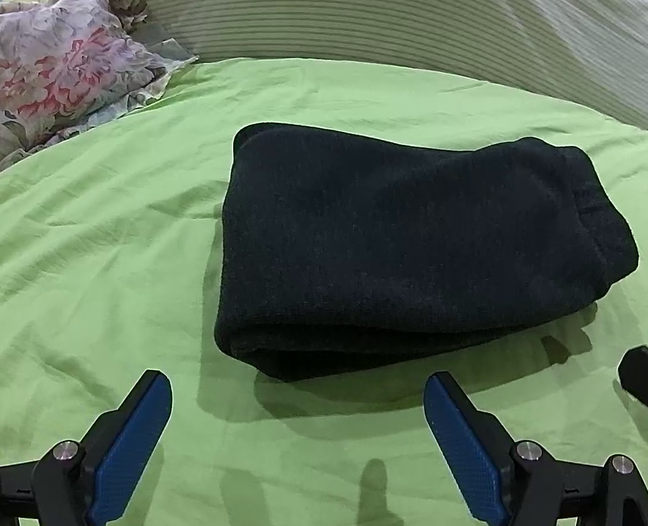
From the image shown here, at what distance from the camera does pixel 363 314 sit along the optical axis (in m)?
0.14

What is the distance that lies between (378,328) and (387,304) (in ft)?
0.05

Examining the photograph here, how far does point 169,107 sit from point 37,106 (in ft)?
0.65

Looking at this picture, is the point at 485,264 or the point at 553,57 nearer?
the point at 485,264

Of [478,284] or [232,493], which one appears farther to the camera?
[478,284]

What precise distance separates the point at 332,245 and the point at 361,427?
3.42 inches

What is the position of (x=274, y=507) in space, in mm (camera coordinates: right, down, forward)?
(-20, 105, 130)

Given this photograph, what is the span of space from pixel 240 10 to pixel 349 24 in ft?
0.57

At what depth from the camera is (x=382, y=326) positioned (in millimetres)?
146

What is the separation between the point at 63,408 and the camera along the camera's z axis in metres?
0.15

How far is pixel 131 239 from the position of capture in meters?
0.25

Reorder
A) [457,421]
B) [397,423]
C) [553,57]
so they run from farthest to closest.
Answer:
[553,57] → [397,423] → [457,421]

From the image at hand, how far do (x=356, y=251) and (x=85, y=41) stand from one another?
1.735ft

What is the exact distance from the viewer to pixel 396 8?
1.453 ft

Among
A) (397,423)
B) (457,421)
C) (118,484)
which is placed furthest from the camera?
(397,423)

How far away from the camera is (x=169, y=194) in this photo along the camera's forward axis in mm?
284

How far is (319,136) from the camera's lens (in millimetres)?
203

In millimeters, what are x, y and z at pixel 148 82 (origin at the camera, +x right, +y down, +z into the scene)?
(-270, -287, 476)

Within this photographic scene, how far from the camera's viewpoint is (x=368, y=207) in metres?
0.18

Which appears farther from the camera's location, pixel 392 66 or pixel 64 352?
pixel 392 66

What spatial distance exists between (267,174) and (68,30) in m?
0.49

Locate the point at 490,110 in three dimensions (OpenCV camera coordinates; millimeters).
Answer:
(226, -206, 428)

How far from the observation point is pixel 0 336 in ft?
0.56
